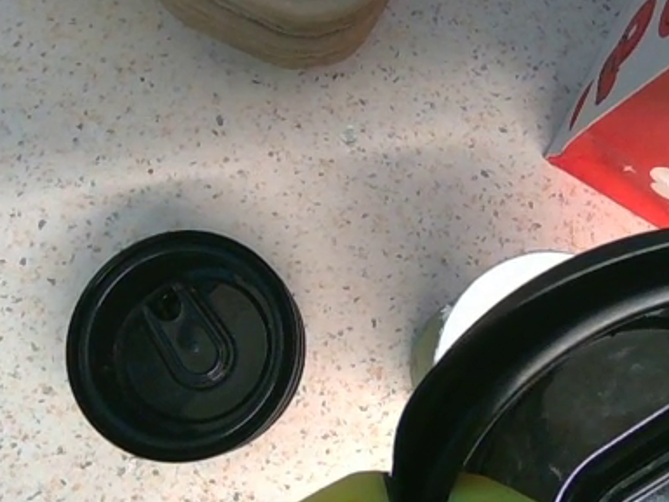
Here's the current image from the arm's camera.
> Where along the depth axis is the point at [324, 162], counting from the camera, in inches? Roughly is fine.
14 in
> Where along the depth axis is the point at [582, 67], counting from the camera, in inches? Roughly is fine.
14 in
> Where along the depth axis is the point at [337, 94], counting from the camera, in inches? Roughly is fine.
14 in
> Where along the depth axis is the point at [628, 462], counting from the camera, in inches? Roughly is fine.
4 in
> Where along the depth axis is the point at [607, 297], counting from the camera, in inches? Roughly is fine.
3 in
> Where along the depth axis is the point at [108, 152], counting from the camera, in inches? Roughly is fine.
13 in
